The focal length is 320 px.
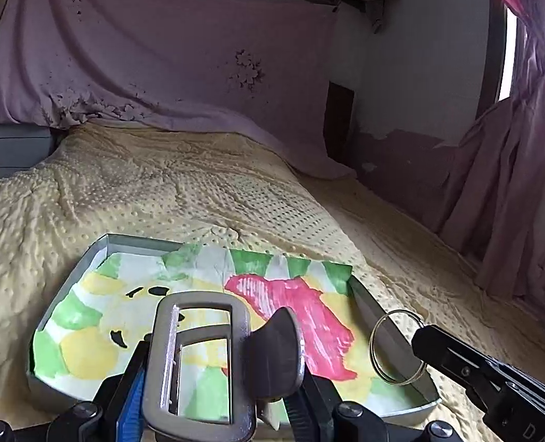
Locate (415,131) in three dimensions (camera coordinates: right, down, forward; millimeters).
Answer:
(674, -431, 1345)

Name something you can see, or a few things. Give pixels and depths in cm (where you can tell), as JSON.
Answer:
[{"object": "grey clip", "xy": [197, 373], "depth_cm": 23.4}, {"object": "tray", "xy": [51, 316], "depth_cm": 20.1}, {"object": "ring", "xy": [396, 348]}]

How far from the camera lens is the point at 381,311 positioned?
1.223 ft

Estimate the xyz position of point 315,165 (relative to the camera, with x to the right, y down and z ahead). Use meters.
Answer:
(0.202, -0.260, 1.470)

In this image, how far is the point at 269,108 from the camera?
1578 mm

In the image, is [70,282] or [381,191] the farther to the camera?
[381,191]

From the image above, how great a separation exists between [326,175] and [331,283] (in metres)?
1.08

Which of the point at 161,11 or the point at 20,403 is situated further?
the point at 161,11

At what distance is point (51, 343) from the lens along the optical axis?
0.614 feet

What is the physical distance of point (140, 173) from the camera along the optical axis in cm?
74.4

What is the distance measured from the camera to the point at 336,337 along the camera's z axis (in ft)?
1.14

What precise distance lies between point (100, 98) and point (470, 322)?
1426 millimetres

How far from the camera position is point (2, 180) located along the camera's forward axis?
1.425 ft

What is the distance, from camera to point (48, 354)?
0.17 metres

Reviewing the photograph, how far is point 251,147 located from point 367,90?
0.94 m

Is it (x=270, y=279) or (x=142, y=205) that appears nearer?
(x=270, y=279)

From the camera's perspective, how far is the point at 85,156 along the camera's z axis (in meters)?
0.78

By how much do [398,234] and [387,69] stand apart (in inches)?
40.46
